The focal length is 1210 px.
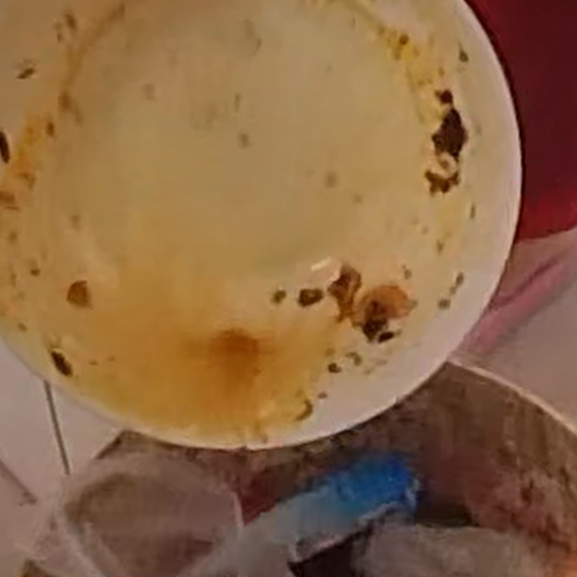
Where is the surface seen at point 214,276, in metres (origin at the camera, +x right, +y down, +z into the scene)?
(-0.031, -0.005, 0.512)

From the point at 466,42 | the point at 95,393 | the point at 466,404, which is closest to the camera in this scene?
the point at 466,42

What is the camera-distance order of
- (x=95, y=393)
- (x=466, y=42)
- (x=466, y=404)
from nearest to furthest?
(x=466, y=42), (x=95, y=393), (x=466, y=404)

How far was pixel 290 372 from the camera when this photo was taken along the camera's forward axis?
0.497 metres

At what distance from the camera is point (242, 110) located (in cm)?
49.6

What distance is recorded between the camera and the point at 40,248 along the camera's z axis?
49.5cm

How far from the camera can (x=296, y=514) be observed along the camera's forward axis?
2.094 ft

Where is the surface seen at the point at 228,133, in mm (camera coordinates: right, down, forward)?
(-25, -63, 501)

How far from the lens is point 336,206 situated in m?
0.503

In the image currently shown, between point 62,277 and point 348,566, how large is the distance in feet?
0.886

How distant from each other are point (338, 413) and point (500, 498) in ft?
0.770

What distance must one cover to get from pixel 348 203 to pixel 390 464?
192mm

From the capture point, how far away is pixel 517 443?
23.75 inches

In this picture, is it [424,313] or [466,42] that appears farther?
[424,313]

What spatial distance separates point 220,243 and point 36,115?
3.55 inches

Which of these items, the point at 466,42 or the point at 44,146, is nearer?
the point at 466,42

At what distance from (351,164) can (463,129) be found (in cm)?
5.3

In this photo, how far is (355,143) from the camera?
1.623 feet

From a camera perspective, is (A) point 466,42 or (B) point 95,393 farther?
(B) point 95,393

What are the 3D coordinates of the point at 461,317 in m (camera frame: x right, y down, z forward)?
(0.065, 0.011, 0.453)

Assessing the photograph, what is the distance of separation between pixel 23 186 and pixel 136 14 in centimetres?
8.0

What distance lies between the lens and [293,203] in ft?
1.657

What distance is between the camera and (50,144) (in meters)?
0.490
